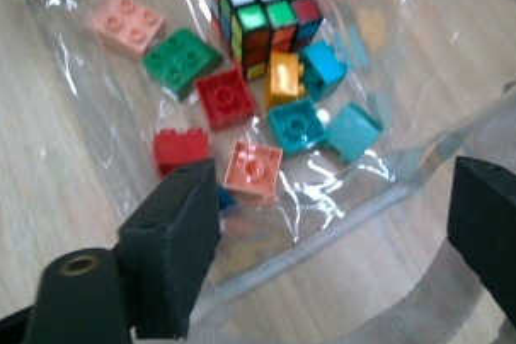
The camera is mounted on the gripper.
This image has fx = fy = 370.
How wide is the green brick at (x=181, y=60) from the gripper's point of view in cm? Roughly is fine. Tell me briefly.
roughly 4 centimetres
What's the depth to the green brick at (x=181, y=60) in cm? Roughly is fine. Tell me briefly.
Maybe 25 centimetres.
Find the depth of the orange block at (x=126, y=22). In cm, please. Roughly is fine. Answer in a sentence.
I'd estimate 25 centimetres.
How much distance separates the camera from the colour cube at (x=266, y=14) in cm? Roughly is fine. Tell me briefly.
Maybe 23 centimetres.
